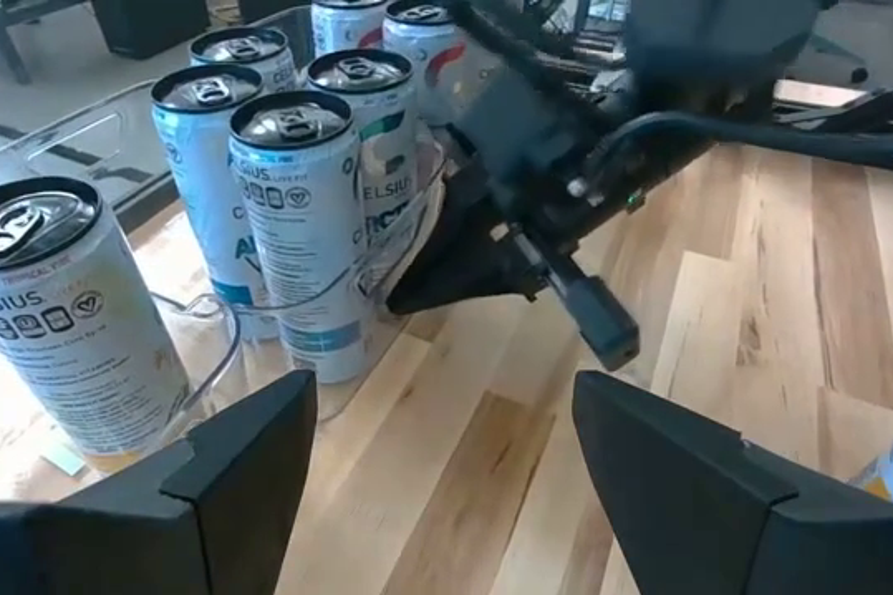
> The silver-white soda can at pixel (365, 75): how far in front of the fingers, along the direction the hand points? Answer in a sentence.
In the pointing direction, the distance still to close between the jaws and the silver-white soda can at pixel (365, 75) is 17.9 centimeters.
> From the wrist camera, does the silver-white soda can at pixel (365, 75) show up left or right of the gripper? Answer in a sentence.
The silver-white soda can at pixel (365, 75) lies to the gripper's left.
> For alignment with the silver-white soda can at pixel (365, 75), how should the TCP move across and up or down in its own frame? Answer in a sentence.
To line the gripper up with the silver-white soda can at pixel (365, 75) in its own frame, it should move 3.0 centimeters to the left and 7.0 centimeters up.
